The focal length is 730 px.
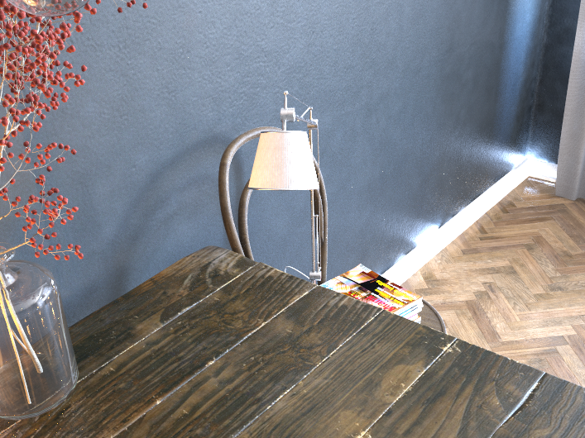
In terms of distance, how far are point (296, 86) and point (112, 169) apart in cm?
66

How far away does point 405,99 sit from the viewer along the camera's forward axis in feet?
8.41

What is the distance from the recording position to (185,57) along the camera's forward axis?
1696 mm

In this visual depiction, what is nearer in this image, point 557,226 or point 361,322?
point 361,322

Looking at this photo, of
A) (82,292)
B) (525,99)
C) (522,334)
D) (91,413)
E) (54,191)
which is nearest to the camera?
(54,191)

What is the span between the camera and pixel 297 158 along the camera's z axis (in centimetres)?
117

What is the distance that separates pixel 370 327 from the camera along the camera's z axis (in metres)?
1.41

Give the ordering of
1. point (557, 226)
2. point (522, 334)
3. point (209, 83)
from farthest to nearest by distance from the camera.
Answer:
point (557, 226)
point (522, 334)
point (209, 83)

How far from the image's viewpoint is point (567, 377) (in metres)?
2.34

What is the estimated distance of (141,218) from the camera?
171cm

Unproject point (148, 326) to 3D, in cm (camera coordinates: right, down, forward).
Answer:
(-29, 21, 144)

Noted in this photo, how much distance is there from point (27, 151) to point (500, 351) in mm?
1846

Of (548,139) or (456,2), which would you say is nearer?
(456,2)

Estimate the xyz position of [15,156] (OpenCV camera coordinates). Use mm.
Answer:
(-536, -121, 1403)

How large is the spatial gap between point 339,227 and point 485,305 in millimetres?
674

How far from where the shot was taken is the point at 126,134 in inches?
63.4

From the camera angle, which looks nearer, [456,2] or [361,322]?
[361,322]

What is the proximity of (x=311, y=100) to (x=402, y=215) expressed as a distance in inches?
32.1

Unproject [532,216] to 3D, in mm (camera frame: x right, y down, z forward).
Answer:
(1055, -10, 3300)

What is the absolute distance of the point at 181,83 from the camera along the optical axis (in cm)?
171

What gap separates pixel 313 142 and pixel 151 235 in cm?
65

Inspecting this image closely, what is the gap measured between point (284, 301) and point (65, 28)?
0.78 meters

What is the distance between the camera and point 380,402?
1223 millimetres
